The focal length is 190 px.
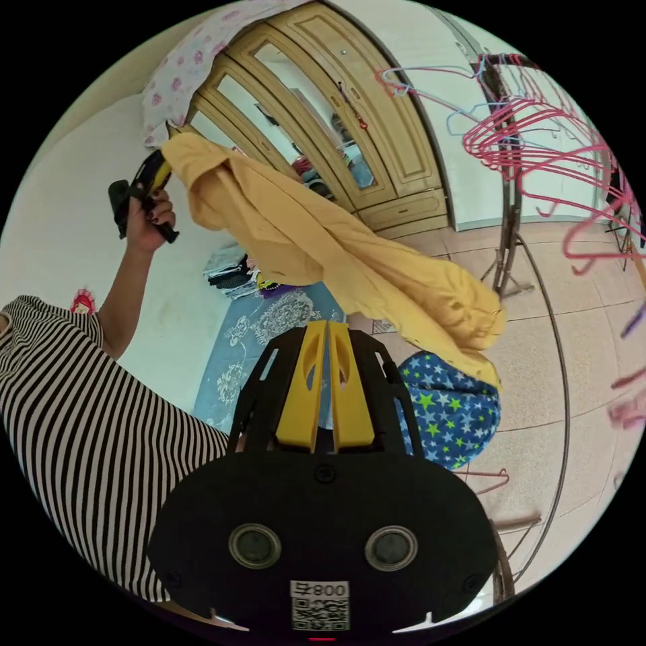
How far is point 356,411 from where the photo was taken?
2.71 inches

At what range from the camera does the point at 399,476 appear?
1.68 inches

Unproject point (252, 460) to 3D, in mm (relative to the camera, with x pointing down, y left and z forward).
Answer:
(40, 22, 46)

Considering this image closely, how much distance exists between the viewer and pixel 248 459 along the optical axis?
0.05m

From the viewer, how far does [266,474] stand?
0.04 m

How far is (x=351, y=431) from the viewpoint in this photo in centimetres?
6.2

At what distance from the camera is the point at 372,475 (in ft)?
0.14

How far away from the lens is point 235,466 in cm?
4.4

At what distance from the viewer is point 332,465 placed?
0.05m

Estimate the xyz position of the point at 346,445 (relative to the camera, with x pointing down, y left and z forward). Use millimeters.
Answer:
(41, -7, 59)

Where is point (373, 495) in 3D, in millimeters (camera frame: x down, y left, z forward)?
(46, -13, 39)

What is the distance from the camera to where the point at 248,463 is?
0.05 m
